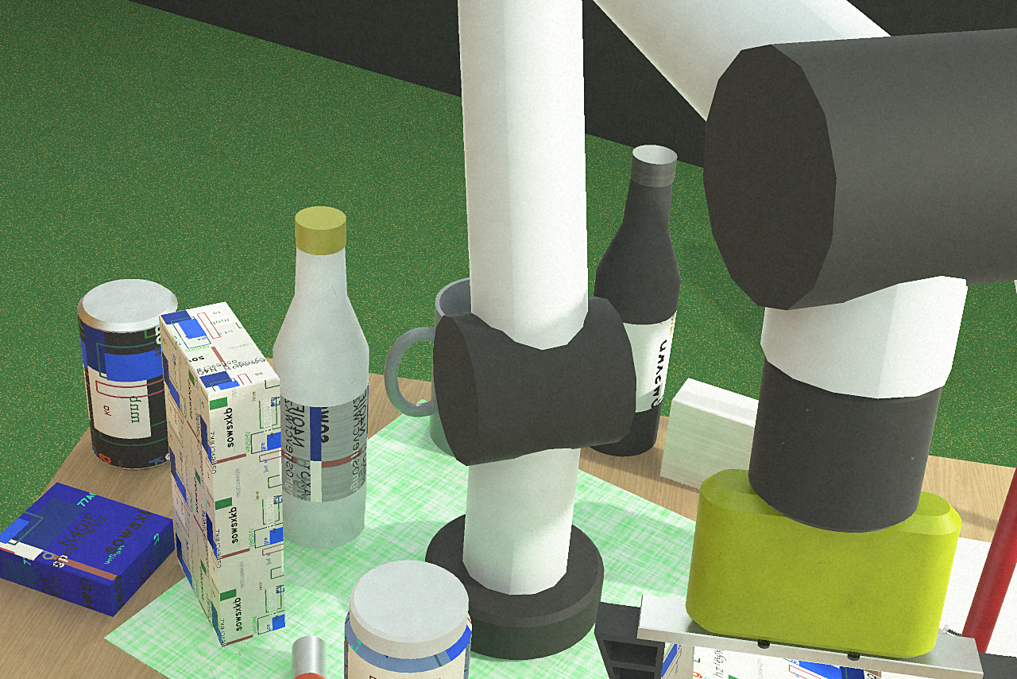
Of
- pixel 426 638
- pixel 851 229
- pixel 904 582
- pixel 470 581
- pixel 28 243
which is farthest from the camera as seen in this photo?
pixel 28 243

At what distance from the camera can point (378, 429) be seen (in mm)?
1054

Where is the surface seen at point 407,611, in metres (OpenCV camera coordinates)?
(-0.051, 0.137, 0.713)

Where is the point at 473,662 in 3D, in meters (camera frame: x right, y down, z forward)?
(-0.021, 0.196, 0.858)

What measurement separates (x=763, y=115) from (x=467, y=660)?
0.38 metres

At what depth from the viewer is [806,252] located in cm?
43.9

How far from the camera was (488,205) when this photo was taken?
0.76 meters

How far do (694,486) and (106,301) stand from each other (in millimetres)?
430

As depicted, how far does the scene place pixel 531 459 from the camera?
31.73 inches

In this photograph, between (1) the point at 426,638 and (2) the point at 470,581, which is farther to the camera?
(2) the point at 470,581

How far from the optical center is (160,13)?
4269 mm

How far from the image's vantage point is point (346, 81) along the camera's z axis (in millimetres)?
3921

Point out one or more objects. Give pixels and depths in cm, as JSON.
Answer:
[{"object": "jar", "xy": [407, 624], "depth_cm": 70.5}, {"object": "bottle", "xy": [643, 289], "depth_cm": 97.1}]

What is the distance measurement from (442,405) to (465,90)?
18.8 centimetres

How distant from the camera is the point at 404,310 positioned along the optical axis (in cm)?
291.9

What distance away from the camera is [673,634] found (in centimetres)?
54.7

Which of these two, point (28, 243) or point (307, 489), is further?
point (28, 243)

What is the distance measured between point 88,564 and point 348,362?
0.20m
